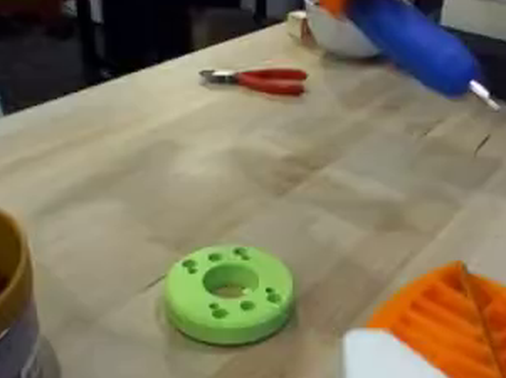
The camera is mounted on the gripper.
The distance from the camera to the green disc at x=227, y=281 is 43 centimeters.
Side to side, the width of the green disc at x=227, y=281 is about 8 centimeters.
